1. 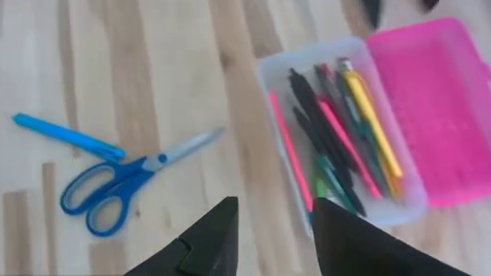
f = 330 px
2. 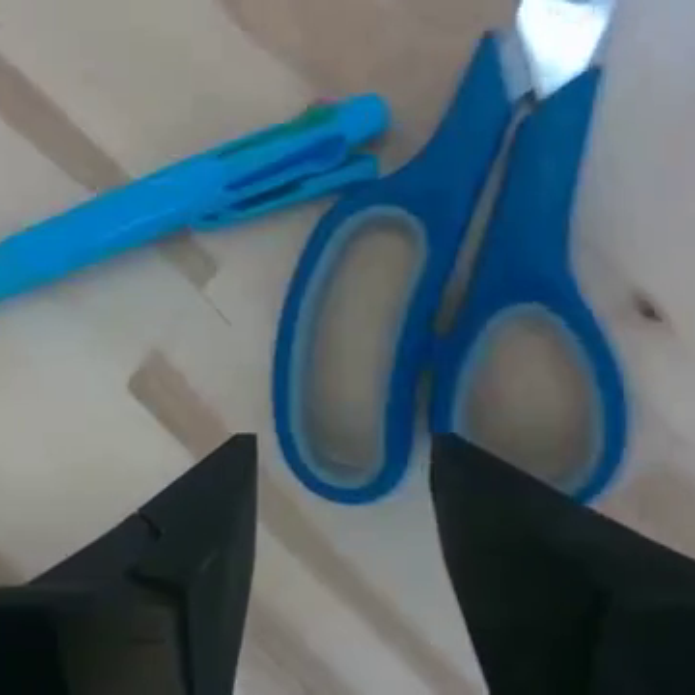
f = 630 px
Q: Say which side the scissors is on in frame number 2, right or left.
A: Right.
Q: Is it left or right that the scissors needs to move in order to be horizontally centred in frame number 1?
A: Right.
